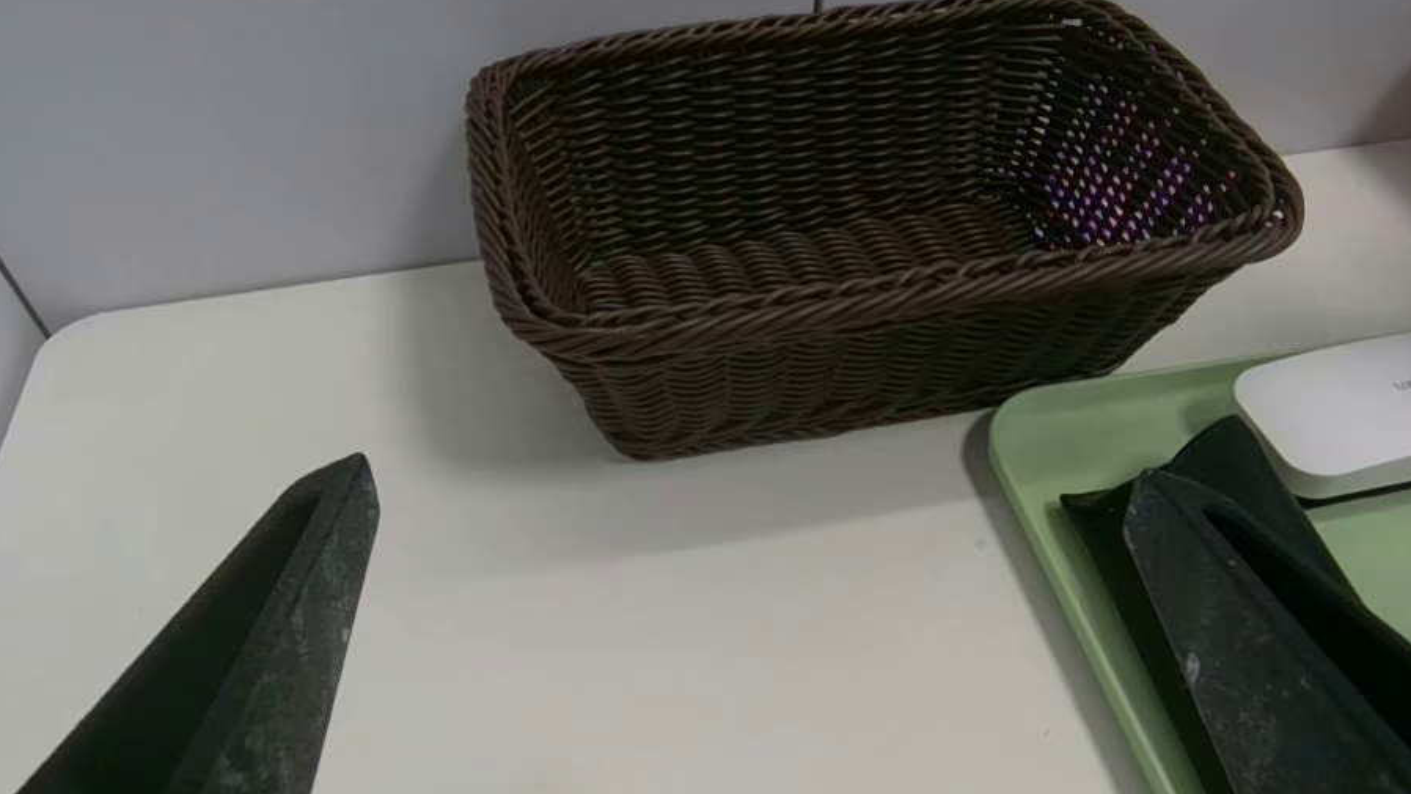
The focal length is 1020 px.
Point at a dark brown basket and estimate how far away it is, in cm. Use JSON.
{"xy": [850, 217], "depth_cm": 51.4}
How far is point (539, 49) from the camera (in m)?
0.450
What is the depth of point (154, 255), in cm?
49.9
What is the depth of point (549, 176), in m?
0.465
